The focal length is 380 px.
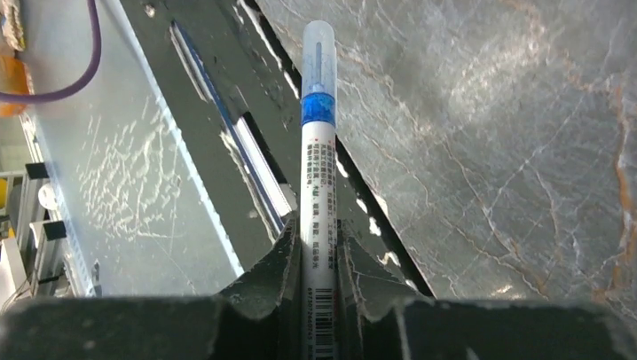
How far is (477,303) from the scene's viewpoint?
0.112 ft

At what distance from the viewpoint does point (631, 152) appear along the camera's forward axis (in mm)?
113

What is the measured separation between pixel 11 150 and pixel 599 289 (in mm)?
6053

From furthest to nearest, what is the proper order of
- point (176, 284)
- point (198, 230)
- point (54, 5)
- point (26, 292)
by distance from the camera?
1. point (26, 292)
2. point (54, 5)
3. point (176, 284)
4. point (198, 230)

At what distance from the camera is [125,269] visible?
16.52 inches

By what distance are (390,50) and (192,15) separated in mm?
167

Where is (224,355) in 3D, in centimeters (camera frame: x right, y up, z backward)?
(-1.0, -1.9, -4.1)

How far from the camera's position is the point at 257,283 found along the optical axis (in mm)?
85

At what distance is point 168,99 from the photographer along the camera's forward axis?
304 millimetres

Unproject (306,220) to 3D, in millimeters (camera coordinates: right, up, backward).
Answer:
(-4, -12, -116)

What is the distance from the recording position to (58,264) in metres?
0.62

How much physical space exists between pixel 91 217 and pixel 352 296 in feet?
1.63

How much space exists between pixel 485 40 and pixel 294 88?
10.2 centimetres

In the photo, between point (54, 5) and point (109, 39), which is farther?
point (54, 5)

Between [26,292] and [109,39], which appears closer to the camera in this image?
[109,39]

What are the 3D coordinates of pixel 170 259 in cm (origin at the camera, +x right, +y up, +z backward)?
(-12.9, -7.0, -33.7)

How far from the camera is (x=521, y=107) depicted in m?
0.13

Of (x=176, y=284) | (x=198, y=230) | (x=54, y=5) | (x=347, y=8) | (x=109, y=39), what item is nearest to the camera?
(x=347, y=8)

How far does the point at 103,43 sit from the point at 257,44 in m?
0.24

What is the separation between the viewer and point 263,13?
0.718 ft

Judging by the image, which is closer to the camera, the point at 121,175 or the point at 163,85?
the point at 163,85

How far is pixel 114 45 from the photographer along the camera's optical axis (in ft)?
1.19

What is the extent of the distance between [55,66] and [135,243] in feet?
0.94
